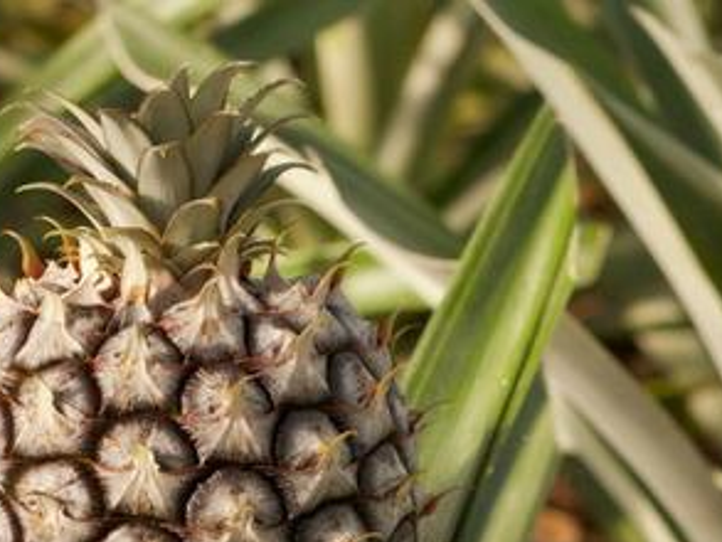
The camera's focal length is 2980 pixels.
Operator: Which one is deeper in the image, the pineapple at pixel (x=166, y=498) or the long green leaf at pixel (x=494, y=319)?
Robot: long green leaf
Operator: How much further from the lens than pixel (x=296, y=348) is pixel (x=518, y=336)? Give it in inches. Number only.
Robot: 5.7
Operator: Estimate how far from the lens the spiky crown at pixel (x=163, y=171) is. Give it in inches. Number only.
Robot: 32.7
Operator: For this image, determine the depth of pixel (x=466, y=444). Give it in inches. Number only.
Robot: 37.6
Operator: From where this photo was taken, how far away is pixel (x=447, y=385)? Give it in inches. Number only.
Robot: 38.1
